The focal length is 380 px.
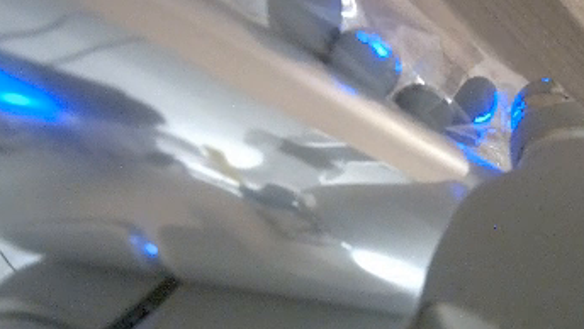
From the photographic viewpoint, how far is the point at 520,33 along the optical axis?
22.2 centimetres

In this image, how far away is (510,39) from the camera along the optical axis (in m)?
0.230

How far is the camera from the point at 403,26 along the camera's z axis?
0.255 meters

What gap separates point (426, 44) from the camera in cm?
26.2

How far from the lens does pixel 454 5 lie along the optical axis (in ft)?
0.742

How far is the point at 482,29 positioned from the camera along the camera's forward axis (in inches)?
9.11

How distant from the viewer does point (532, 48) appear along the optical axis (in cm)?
22.8
